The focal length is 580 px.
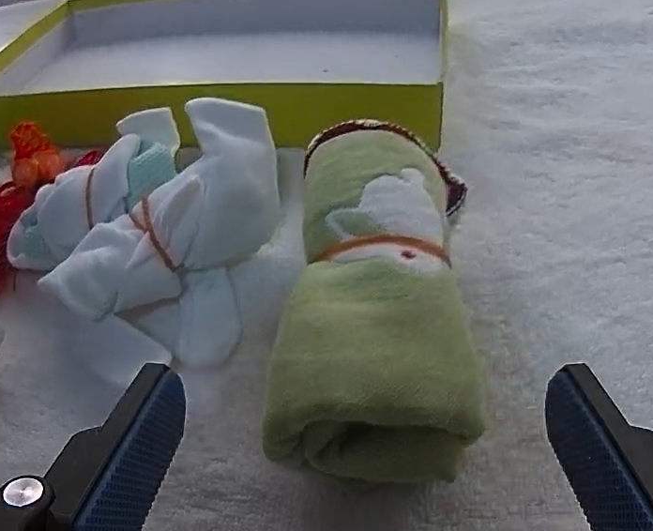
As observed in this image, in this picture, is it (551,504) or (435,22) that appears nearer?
(551,504)

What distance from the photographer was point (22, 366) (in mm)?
185

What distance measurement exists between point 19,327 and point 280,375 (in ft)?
0.411

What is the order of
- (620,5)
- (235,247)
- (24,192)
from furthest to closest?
1. (620,5)
2. (24,192)
3. (235,247)

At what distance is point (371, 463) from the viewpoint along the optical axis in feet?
0.430

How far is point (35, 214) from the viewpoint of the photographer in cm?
20.9

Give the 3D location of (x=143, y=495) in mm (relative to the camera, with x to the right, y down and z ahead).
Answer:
(-33, 41, 94)

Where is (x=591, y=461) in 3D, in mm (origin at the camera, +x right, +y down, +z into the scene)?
(45, 35, 89)

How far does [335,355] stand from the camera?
131 millimetres

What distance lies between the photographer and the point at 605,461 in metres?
0.082

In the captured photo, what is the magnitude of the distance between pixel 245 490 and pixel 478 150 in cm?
17.3

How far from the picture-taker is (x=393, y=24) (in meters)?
0.340

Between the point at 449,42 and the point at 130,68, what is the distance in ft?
0.652

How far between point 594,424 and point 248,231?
0.449ft

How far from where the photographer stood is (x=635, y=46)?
31.3cm

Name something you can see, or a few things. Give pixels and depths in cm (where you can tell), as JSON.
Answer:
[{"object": "rolled green towel", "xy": [374, 326], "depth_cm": 13.6}, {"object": "empty yellow-green tray", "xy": [333, 113]}]

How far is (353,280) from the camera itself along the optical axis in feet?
0.487
